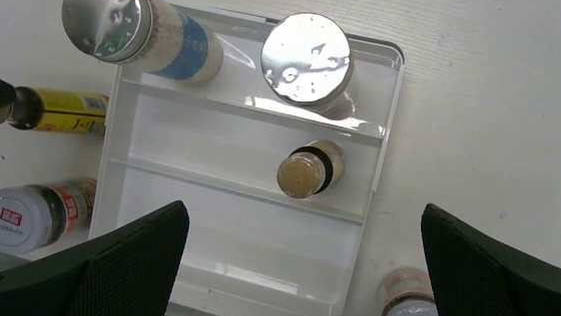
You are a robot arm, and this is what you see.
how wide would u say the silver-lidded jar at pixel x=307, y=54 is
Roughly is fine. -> 2in
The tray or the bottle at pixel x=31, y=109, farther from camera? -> the tray
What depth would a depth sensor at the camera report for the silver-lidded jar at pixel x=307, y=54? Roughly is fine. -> 10in
